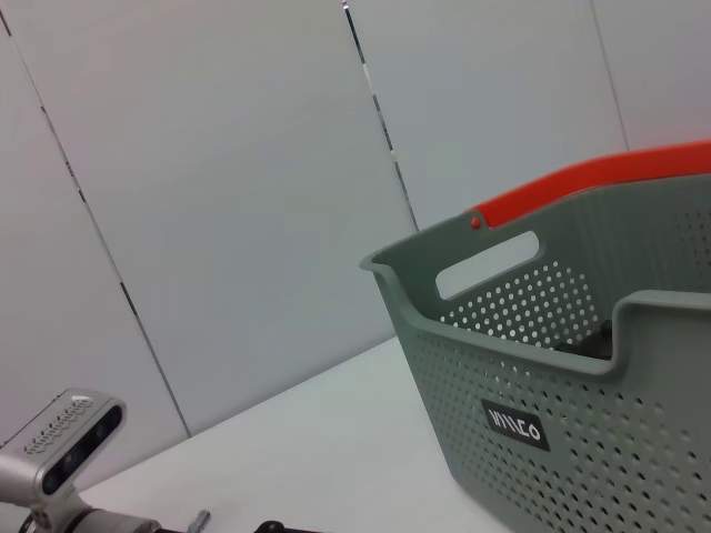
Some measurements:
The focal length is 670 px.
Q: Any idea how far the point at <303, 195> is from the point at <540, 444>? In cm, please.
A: About 56.8 cm.
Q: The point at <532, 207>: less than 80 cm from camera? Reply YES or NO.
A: YES.
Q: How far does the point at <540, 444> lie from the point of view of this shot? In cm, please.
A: About 37.7 cm.
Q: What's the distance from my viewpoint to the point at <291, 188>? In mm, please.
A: About 875 mm.
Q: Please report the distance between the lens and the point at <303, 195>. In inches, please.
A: About 34.7 in.
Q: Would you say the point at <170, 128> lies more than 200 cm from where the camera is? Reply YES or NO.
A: NO.
